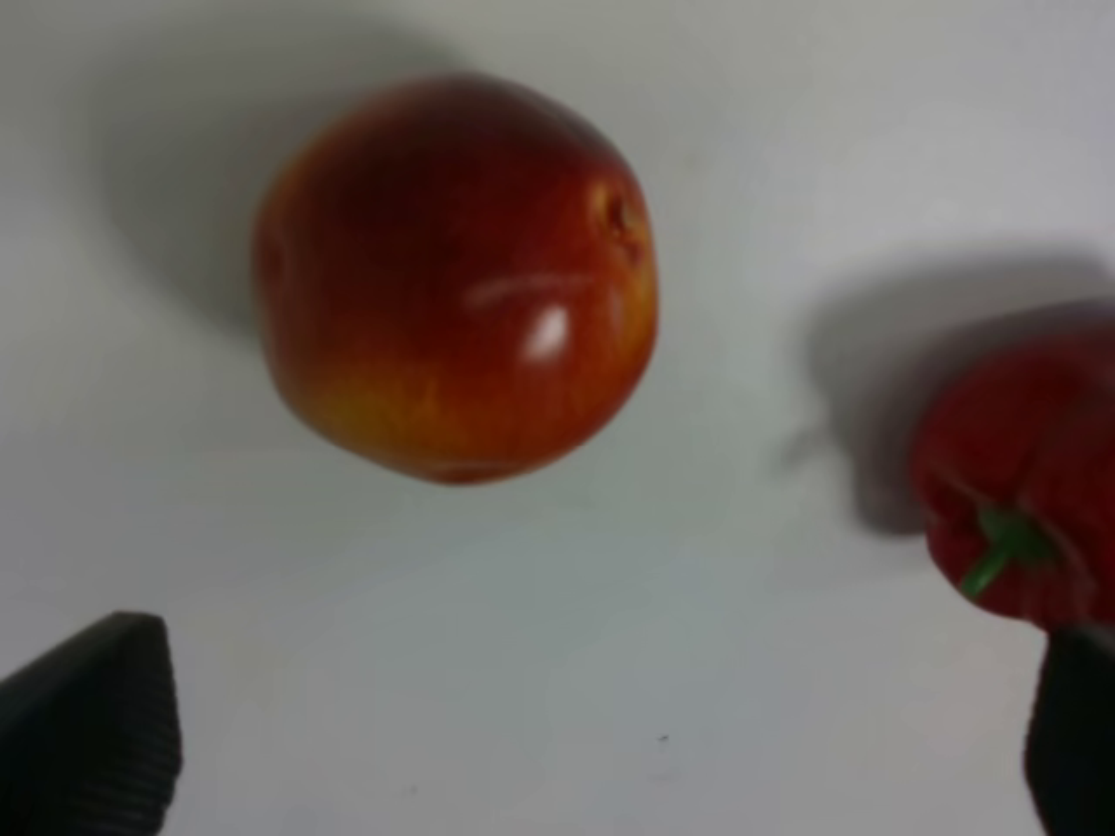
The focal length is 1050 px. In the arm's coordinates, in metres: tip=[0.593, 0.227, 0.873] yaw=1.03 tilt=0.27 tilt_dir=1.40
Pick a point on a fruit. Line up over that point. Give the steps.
Fruit: pixel (455, 251)
Where the gripper would land: (498, 501)
Offset right in the image ≈ -0.006 m
Offset up in the image ≈ 0.043 m
Image right, in the arm's axes = (cos(yaw), sin(yaw)) = (cos(1.03), sin(1.03)) = (0.515, 0.857)
Image up, in the arm's axes = (-sin(yaw), cos(yaw)) = (-0.857, 0.515)
Move = offset right · image right + offset up · image up = -0.006 · (0.515, 0.857) + 0.043 · (-0.857, 0.515) = (-0.040, 0.017) m
Goal = tip + move = (0.593, 0.227) + (-0.040, 0.017) = (0.553, 0.244) m
Length of the move = √((-0.040)² + 0.017²) = 0.043 m
Lined up before the move (within 0.02 m)? 0.043 ≥ 0.02, so no
